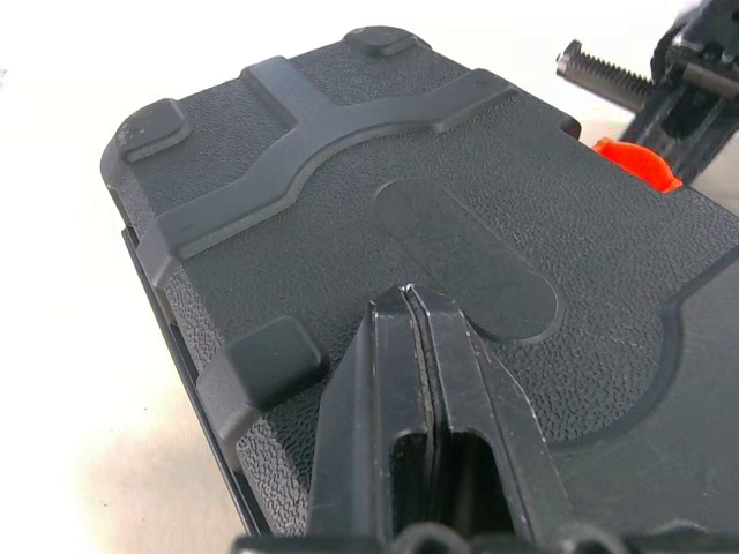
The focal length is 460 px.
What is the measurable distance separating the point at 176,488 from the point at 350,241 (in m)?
0.096

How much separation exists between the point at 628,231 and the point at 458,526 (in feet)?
0.324

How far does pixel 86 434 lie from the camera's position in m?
0.153

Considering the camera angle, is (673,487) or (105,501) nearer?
(673,487)

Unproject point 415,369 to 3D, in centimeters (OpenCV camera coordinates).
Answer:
(0.6, 1.3, 6.5)

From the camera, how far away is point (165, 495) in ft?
0.463

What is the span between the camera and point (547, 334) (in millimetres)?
105

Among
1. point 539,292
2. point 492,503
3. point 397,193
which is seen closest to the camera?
point 492,503

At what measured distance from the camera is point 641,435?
0.307ft

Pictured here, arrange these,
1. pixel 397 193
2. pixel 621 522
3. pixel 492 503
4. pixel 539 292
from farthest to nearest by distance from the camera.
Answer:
pixel 397 193 > pixel 539 292 > pixel 621 522 > pixel 492 503

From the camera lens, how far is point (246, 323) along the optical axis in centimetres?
11.5

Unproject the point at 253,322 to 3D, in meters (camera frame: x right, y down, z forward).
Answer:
(-0.030, 0.011, 0.115)

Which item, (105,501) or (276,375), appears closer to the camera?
(276,375)

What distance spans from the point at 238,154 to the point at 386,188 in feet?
0.174

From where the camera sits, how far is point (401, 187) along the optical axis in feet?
0.456

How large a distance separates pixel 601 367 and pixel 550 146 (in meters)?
0.079

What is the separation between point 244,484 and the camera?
109 millimetres

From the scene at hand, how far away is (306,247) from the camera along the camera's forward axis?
0.127m

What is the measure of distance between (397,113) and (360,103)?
0.051 feet

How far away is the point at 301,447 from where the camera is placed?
0.097 metres

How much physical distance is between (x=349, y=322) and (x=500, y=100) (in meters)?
0.103

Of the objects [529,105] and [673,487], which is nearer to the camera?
[673,487]

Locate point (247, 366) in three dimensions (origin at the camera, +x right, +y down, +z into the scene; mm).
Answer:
(-28, 20, 104)
